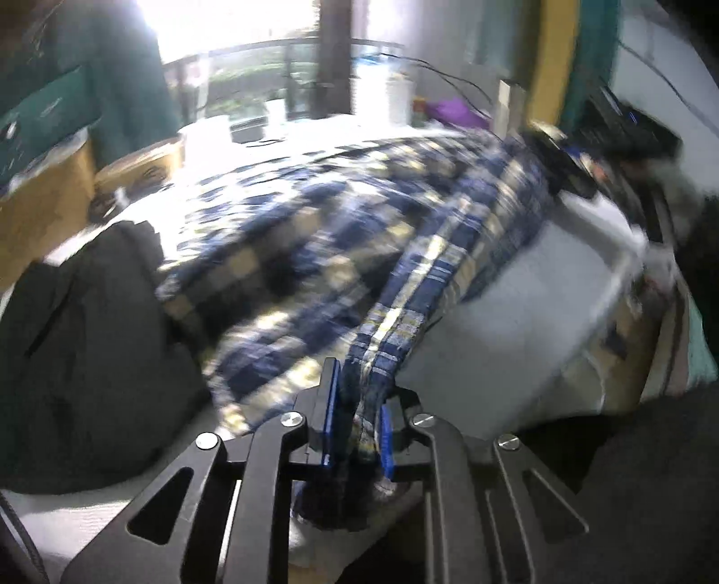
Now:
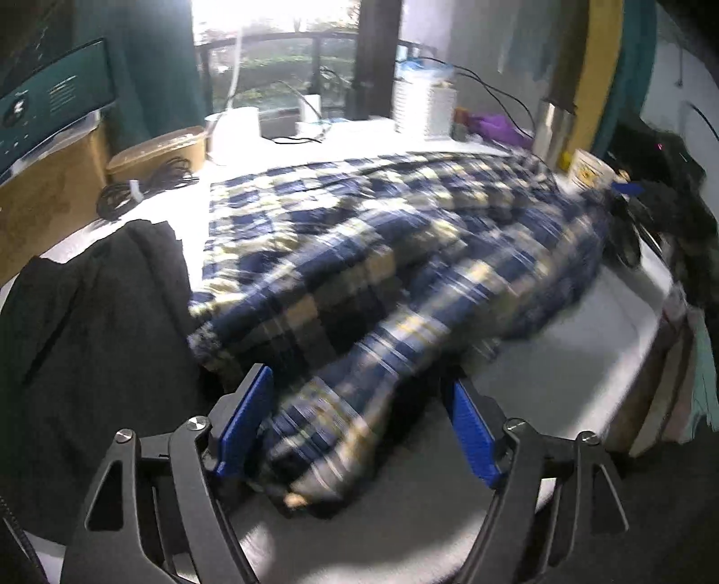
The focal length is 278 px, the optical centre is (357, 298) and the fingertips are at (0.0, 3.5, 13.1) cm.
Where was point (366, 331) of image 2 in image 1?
[299, 276]
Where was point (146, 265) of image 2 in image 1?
[129, 251]
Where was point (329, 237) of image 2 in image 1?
[268, 205]
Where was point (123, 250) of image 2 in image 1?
[110, 243]
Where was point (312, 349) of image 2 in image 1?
[258, 296]
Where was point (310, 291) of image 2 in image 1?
[251, 245]
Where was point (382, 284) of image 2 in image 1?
[311, 238]
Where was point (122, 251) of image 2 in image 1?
[110, 244]
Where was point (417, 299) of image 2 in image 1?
[340, 248]
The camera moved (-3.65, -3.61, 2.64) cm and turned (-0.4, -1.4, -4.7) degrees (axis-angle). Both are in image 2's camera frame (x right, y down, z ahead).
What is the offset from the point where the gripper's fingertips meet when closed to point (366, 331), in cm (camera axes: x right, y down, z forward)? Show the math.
Same point in image 1: (299, 276)
Lens distortion: small
Corrected for the turn = (299, 276) rotated by (0.4, 1.4, 4.7) degrees = (308, 270)
Shift in y = 270 − 331 = -61 px
Pixels from centre = 270 − 298 = -28 px
Depth = (focal length × move down − pixels from centre × move ahead) / shift = (278 × (-3.61) − (-28) × 2.64) / (-61) = (-1003.58 − (-73.92)) / (-61) = -929.66 / (-61) = 15.2 cm
Right of the camera = (x − centre x) × depth / focal length = (366 − 357) × 15.2 / 278 = 0.5 cm
Down from the camera = (y − centre y) × depth / focal length = (331 − 298) × 15.2 / 278 = 1.8 cm
Offset = (right, down, depth) − fingertips = (0.5, 1.8, 15.2) − (0.0, 3.5, 13.1) = (0.5, -1.7, 2.1) cm
Would closing now pinch that exact spot? no
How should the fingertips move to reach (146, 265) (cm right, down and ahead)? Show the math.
Same point in image 1: (129, 251)
Lens distortion: too large to triangulate
Depth ≈ 16.7 cm
Right of the camera ≈ -16.3 cm
Down from the camera ≈ -2.5 cm
Offset = (right, down, depth) − fingertips = (-16.3, -2.5, 16.7) − (0.0, 3.5, 13.1) = (-16.3, -6.0, 3.6) cm
Would closing now pinch that exact spot? no
